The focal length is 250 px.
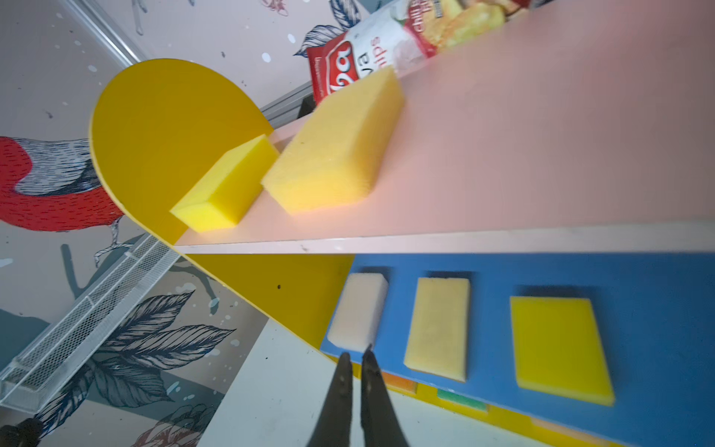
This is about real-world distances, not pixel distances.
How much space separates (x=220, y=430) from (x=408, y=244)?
2.395ft

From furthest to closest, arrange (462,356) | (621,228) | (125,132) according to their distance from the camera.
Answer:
1. (462,356)
2. (125,132)
3. (621,228)

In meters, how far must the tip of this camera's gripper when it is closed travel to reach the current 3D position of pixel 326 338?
0.354

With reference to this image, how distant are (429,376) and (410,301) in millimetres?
100

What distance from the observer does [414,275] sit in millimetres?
412

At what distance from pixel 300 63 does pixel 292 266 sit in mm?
321

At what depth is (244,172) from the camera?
0.217 meters

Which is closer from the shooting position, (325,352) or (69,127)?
(325,352)

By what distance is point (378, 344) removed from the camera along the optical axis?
0.368 meters

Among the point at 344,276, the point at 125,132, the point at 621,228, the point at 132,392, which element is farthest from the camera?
the point at 132,392

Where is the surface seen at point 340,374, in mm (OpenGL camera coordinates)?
(-5, -46, -80)

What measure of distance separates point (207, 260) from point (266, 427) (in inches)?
17.35

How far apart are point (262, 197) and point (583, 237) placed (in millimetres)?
209

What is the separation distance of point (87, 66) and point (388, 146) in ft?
2.340

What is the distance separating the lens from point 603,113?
0.317 ft

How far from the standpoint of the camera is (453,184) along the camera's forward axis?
11.3 cm

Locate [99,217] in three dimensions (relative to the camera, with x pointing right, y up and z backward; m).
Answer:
(-0.538, 0.005, -0.524)

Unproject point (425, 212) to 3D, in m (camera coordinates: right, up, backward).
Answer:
(0.030, 0.003, -0.111)

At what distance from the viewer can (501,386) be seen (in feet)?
0.883

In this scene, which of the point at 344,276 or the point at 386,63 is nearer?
the point at 386,63

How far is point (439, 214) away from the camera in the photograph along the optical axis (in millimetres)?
106

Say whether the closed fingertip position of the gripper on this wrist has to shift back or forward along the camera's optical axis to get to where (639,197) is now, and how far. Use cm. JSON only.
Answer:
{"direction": "back", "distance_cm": 2.3}

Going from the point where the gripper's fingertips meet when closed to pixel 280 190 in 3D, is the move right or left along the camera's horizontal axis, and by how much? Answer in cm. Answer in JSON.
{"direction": "left", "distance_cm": 4.7}

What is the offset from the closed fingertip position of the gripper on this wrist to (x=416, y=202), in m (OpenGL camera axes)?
(0.029, 0.058, -0.023)

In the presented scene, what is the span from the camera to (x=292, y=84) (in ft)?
1.533

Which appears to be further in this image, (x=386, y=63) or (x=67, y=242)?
(x=67, y=242)

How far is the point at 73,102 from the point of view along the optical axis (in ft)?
1.631
